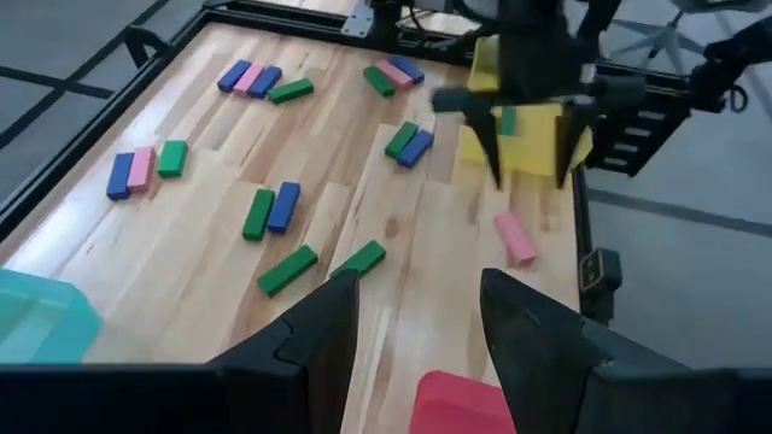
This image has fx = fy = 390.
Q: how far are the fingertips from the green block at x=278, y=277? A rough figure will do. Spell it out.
Thirty-nine centimetres
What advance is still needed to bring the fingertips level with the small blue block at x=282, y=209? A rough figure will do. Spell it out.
Forty centimetres
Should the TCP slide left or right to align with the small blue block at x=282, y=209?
Left
